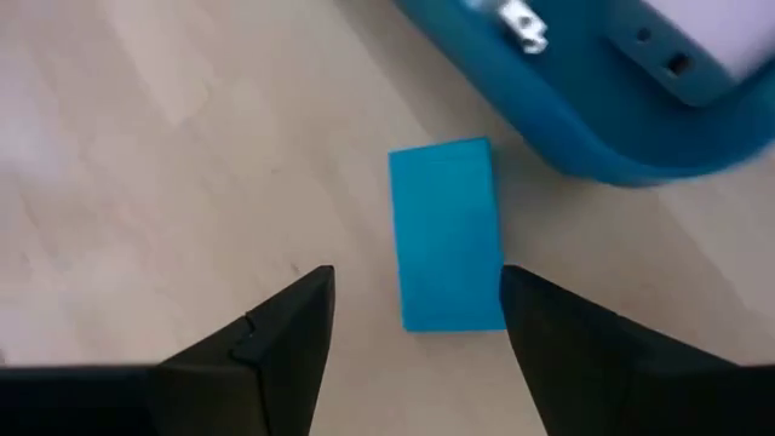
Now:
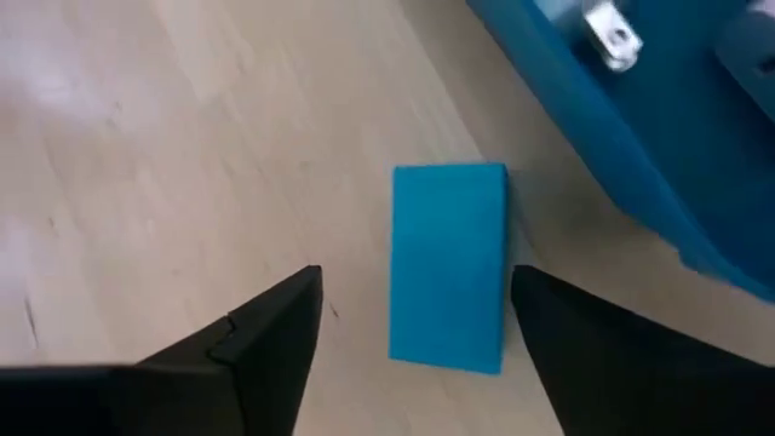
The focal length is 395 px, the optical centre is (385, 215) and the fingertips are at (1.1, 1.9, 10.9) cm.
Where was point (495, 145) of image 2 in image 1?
[449, 132]
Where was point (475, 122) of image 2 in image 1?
[427, 115]
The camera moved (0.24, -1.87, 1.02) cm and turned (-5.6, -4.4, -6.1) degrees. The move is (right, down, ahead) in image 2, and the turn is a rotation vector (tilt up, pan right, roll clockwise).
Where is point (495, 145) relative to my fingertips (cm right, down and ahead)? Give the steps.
In image 1: (449, 132)
Lens distortion: small
Without the rotation = (449, 132) rotated by (5.6, 4.4, 6.1) degrees = (494, 98)
Disparity in y = 98 − 145 = -47 px
Pixels from centre = 98 − 215 = -117 px
Depth = (focal length × move down − pixels from centre × move ahead) ÷ disparity = (395 × (-1.87) − (-117) × 1.02) ÷ (-47) = (-738.65 − (-119.34)) ÷ (-47) = -619.31 ÷ (-47) = 13.2 cm
Right of the camera = (x − centre x) × depth ÷ focal length = (495 − 385) × 13.2 ÷ 395 = 3.7 cm
Down from the camera = (y − centre y) × depth ÷ focal length = (145 − 215) × 13.2 ÷ 395 = -2.3 cm
From the fingertips = (right, down, depth) − fingertips = (3.7, -2.3, 13.2) − (1.1, 1.9, 10.9) = (2.6, -4.2, 2.3) cm
If I closed now, would that point be between the fingertips? no
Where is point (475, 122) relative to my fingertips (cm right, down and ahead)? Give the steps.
In image 1: (427, 115)
Lens distortion: small
Without the rotation = (427, 115) rotated by (5.6, 4.4, 6.1) degrees = (473, 78)
Disparity in y = 78 − 122 = -44 px
Pixels from centre = 78 − 215 = -137 px
Depth = (focal length × move down − pixels from centre × move ahead) ÷ disparity = (395 × (-1.87) − (-137) × 1.02) ÷ (-44) = (-738.65 − (-139.74)) ÷ (-44) = -598.91 ÷ (-44) = 13.6 cm
Right of the camera = (x − centre x) × depth ÷ focal length = (475 − 385) × 13.6 ÷ 395 = 3.1 cm
Down from the camera = (y − centre y) × depth ÷ focal length = (122 − 215) × 13.6 ÷ 395 = -3.2 cm
From the fingertips = (right, down, depth) − fingertips = (3.1, -3.2, 13.6) − (1.1, 1.9, 10.9) = (2.0, -5.1, 2.7) cm
If I closed now, would that point be between the fingertips? no
